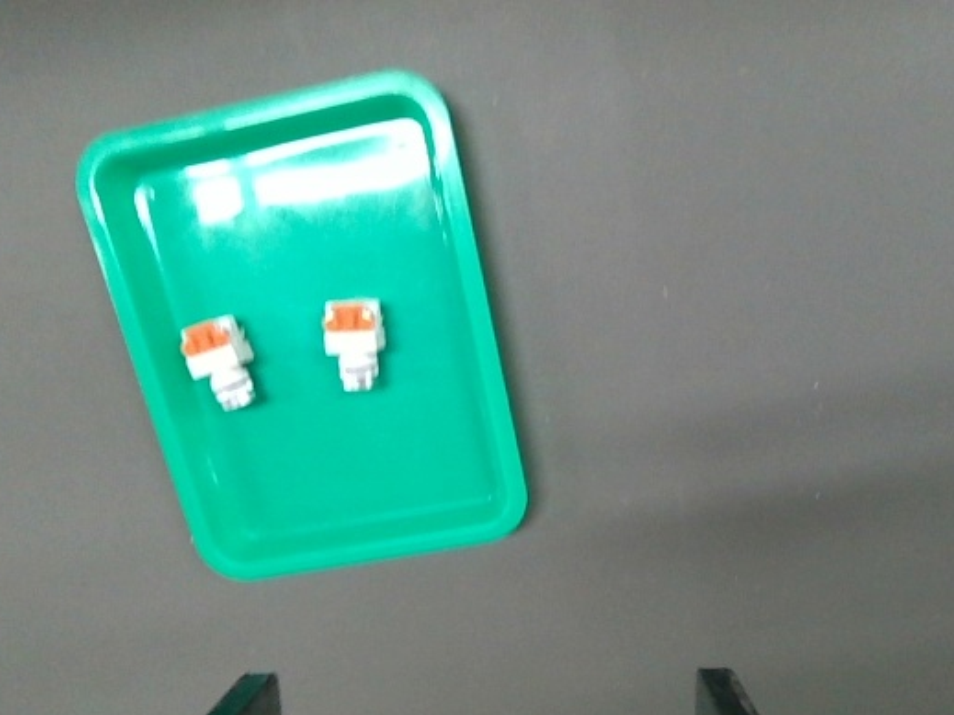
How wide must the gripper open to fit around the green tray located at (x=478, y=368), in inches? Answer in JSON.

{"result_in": 10.3}

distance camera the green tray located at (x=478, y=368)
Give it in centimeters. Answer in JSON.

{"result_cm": 50.8}

